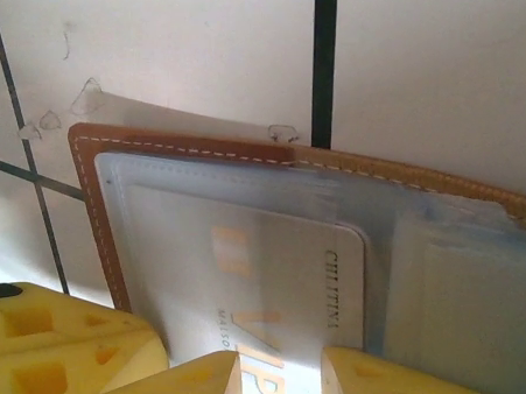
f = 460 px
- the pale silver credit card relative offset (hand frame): Left by 0.4 cm, up by 1.7 cm, forward by 0.6 cm
